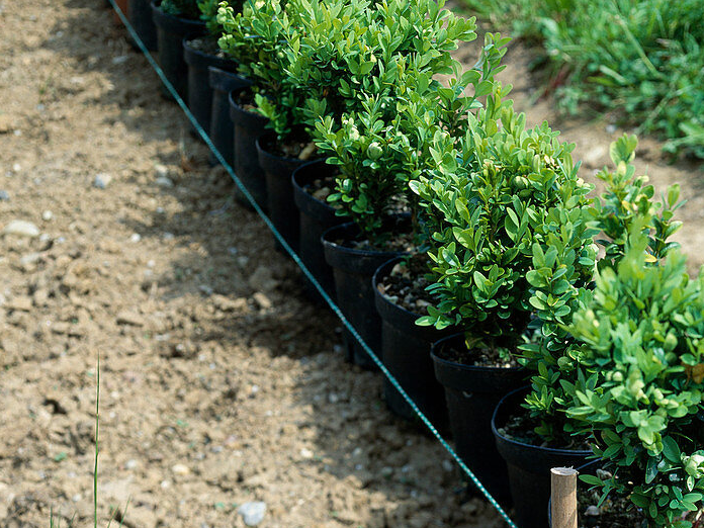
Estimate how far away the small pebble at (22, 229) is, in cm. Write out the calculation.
Opposite edges: (4, 227), (40, 233)
True span ≈ 14.6 cm
Span in pixels = √((40 − 4)² + (233 − 227)²) = 36 px
Focal length ≈ 940 px
Distance from the camera = focal length × true span / span in pixels = 940 × 14.6 / 36 = 381.2 cm
